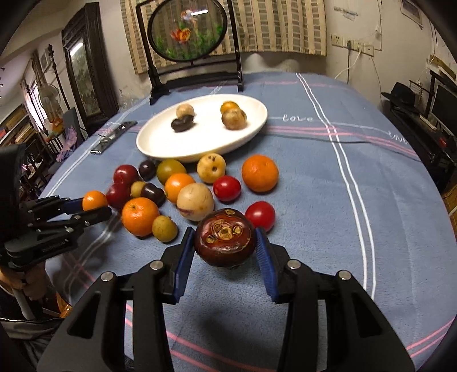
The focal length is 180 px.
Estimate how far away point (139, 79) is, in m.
1.224
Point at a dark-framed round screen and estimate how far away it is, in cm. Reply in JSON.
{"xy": [188, 37], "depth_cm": 44.4}
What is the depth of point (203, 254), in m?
0.103
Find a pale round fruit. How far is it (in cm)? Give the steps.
Location: (194, 202)
Endpoints: (179, 211), (211, 192)
Span in the image = sqrt((211 - 179)**2 + (211 - 192)**2) = 37 px
Actual span ~ 3.8 cm
Depth = focal length * actual span / span in the image = 180 * 3.8 / 37 = 18.5 cm
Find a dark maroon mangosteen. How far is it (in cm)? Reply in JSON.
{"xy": [224, 241], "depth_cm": 10.3}
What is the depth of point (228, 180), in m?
0.195
